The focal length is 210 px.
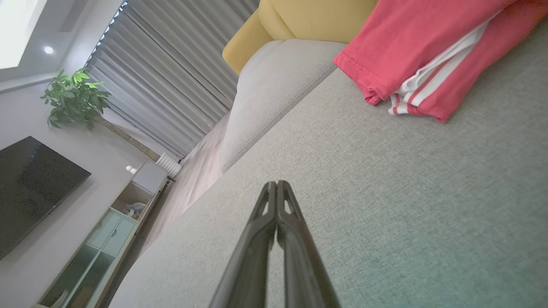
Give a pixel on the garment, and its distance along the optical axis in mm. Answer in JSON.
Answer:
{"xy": [424, 47], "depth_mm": 168}

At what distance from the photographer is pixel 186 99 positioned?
11.759ft

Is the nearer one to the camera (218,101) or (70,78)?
(70,78)

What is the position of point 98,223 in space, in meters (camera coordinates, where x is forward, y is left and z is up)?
(1.942, 1.665, -0.504)

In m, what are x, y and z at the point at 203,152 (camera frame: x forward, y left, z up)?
(2.955, 1.001, 0.251)

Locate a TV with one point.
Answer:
(29, 188)

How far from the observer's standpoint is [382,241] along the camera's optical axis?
143 millimetres

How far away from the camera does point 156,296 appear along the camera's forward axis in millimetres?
317

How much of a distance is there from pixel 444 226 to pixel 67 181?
10.259ft

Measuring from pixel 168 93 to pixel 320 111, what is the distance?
3.897m

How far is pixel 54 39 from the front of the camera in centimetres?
264.6

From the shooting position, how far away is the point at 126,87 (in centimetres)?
338.7

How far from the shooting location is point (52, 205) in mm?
1941

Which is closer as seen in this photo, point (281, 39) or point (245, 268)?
point (245, 268)

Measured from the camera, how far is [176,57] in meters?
3.247

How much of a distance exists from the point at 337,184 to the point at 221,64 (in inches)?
145.96

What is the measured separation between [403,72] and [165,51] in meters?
3.914

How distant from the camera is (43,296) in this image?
1443 millimetres
